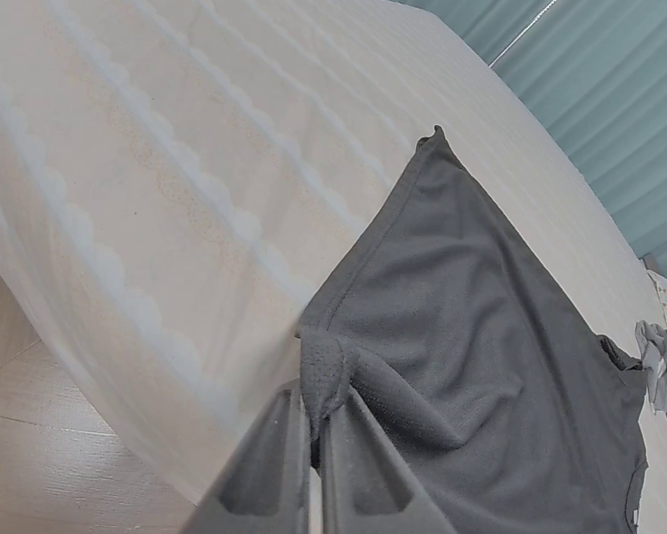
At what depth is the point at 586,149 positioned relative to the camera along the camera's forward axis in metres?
1.311

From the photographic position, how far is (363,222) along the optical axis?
250mm

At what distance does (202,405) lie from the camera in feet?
0.493

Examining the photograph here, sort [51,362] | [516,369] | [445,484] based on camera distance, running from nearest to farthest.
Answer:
[445,484]
[516,369]
[51,362]

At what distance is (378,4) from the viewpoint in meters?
0.670

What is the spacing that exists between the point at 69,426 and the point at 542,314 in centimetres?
64.7

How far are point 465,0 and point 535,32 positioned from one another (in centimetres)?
36.9

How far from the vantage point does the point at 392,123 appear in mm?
346

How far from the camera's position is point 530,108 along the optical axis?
1355 mm

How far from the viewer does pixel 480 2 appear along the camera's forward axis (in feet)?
3.869

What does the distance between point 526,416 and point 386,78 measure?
1.397 feet

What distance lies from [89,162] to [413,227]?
24.3cm

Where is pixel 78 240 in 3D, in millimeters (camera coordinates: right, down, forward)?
(-132, -10, 143)

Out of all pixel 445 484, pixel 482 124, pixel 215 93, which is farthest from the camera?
pixel 482 124

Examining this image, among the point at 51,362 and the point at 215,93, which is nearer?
the point at 215,93

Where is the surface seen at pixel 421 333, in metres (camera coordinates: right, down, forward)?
(0.061, 0.046, 0.225)

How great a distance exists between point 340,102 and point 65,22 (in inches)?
10.35

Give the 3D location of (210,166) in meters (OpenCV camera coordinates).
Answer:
(-0.078, -0.063, 0.193)

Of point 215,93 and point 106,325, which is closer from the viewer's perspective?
point 106,325

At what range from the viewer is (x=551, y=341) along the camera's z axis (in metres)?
0.312

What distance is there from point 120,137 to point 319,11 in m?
0.410

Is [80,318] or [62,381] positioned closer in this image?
[80,318]

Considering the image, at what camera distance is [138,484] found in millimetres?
410
